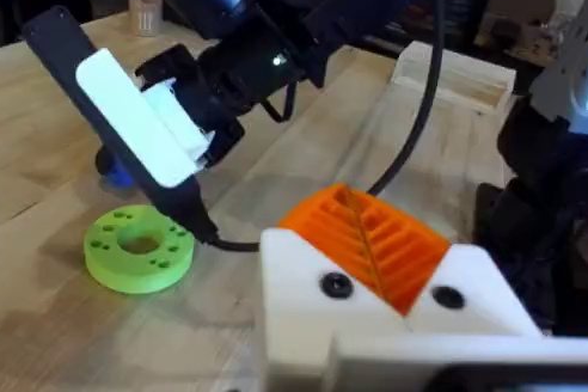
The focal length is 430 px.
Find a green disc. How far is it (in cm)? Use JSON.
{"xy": [139, 244], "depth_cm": 38.1}
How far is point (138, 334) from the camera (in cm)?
31.5
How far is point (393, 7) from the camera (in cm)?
28.6
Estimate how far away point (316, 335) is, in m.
0.10
